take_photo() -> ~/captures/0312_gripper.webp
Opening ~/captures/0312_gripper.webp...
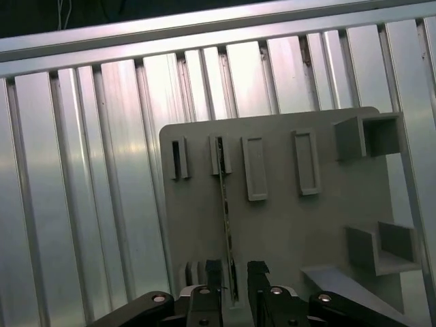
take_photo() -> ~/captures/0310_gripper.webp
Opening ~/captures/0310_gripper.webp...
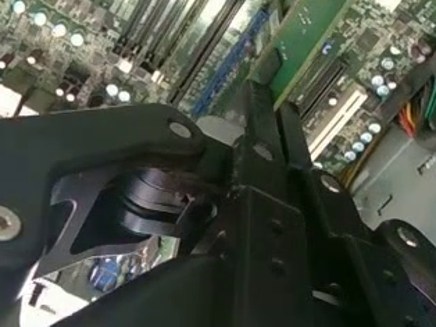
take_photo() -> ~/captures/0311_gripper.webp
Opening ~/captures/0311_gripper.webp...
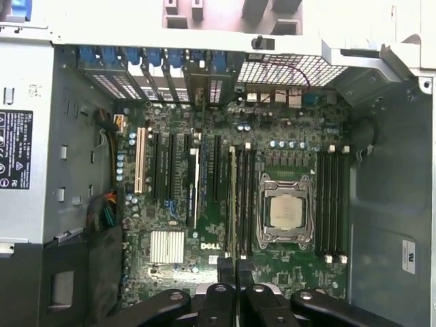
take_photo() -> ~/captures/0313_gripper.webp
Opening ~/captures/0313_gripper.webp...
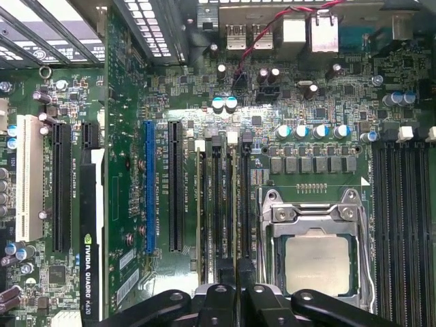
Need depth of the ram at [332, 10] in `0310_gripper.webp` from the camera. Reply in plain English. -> Close to 6.4in.
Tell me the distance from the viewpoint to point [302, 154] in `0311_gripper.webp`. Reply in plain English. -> Its depth is about 14.8in.
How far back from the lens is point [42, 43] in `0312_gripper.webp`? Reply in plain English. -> Approximately 9.8in.
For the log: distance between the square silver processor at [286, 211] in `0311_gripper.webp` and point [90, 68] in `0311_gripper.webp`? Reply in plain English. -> About 11.3in.
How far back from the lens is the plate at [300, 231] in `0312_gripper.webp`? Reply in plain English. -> That's 9.6in.
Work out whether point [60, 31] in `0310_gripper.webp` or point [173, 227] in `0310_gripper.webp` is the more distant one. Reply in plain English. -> That's point [60, 31] in `0310_gripper.webp`.
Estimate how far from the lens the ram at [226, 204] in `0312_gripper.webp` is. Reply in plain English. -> It's roughly 9.5in from the lens.
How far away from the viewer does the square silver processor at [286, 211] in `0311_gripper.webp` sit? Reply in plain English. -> Roughly 14.3in.
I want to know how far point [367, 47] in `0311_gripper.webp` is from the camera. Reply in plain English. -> About 9.6in from the camera.
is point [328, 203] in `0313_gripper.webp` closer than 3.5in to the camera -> no
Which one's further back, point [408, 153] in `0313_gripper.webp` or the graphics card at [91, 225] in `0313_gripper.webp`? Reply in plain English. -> Point [408, 153] in `0313_gripper.webp` sits farther back.
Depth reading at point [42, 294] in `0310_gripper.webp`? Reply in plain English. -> 11.3in from the camera.
